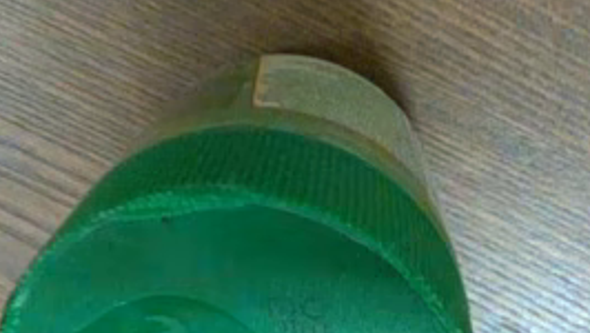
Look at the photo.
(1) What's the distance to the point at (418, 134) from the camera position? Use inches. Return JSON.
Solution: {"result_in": 6.6}
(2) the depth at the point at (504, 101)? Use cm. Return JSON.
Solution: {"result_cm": 16.4}
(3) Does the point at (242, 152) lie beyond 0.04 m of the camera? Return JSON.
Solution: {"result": true}
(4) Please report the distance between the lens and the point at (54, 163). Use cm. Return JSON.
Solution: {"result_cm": 17.8}
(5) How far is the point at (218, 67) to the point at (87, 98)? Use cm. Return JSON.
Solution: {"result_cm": 3.3}
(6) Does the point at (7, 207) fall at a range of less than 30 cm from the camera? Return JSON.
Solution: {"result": true}
